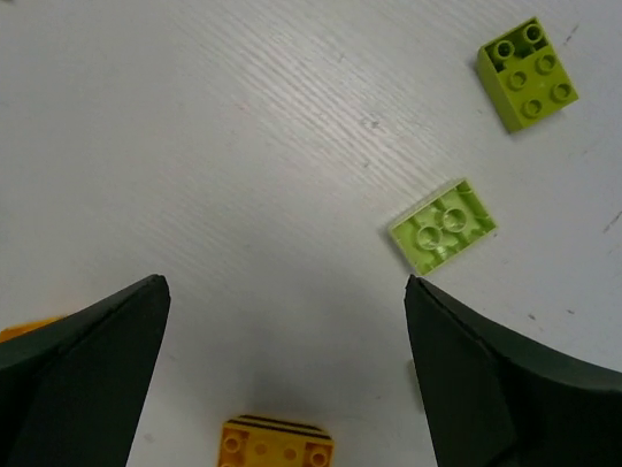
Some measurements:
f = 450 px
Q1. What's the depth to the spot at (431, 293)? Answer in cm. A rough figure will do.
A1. 13 cm from the camera.

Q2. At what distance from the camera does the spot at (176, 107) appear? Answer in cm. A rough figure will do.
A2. Around 25 cm.

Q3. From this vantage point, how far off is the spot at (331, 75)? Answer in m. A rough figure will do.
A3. The spot at (331, 75) sits about 0.25 m away.

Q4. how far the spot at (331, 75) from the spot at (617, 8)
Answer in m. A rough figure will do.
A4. Estimated: 0.16 m.

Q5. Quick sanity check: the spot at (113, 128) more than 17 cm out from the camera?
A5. yes

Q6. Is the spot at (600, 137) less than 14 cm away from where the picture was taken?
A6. no

